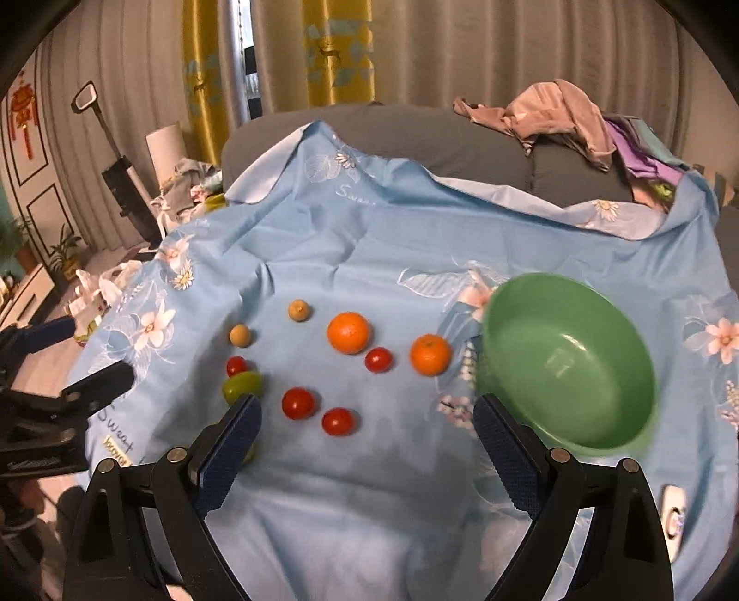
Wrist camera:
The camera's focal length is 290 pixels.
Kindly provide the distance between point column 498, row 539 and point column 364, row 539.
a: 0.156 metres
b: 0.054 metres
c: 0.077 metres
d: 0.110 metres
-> d
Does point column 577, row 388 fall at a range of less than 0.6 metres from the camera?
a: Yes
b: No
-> a
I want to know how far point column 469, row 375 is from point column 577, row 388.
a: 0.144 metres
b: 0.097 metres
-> a
